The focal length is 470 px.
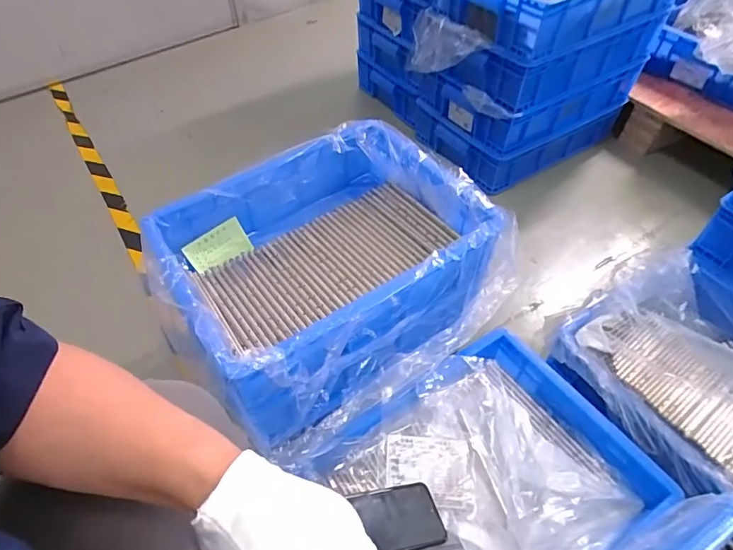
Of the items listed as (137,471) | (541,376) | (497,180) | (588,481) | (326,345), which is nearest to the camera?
(137,471)

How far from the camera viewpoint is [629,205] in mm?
1113

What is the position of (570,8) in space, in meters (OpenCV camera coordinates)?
(0.346, -0.456, 0.843)

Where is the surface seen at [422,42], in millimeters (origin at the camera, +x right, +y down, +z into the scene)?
(116, -500, 1024)

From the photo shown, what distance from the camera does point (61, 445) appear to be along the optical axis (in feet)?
0.865

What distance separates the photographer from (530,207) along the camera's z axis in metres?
1.107

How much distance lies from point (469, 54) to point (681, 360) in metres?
0.651

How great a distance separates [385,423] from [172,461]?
465 mm

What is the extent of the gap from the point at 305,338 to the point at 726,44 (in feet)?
3.451

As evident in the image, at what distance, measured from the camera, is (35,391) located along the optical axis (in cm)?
26.5

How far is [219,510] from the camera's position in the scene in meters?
0.239

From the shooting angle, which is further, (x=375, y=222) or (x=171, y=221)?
(x=375, y=222)

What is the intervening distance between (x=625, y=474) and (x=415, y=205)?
0.466m

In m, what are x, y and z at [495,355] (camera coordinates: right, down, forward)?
(0.202, 0.128, 0.772)

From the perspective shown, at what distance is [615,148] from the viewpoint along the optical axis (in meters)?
1.266

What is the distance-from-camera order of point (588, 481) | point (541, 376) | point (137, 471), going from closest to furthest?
point (137, 471), point (588, 481), point (541, 376)

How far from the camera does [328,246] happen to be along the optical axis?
0.695 m

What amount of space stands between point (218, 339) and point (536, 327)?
0.615 meters

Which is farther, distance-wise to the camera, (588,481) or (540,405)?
(540,405)

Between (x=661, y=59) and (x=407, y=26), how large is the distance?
0.611 meters

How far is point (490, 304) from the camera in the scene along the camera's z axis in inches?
25.44

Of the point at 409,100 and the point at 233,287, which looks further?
the point at 409,100

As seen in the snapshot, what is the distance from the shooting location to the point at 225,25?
1663 mm
